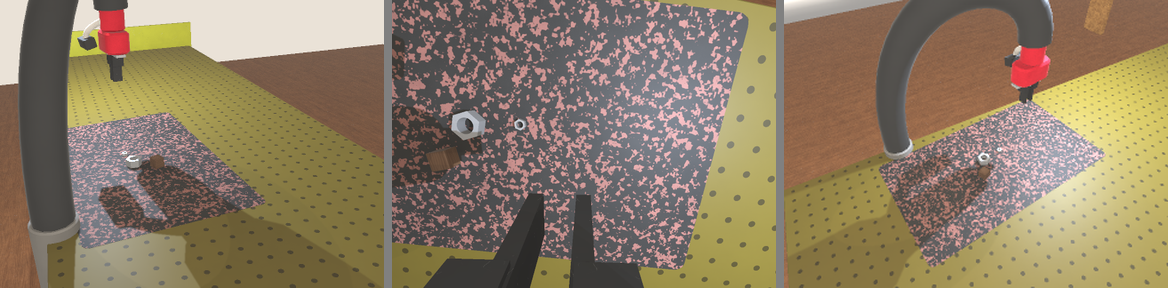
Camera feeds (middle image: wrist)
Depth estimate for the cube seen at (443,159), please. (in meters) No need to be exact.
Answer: about 0.24 m
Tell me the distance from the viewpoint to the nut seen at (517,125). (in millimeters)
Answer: about 252 mm
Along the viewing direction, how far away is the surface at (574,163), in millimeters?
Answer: about 268 mm
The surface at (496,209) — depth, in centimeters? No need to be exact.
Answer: about 28 cm
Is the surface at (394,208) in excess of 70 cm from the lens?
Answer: no
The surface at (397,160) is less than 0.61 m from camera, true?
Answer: yes
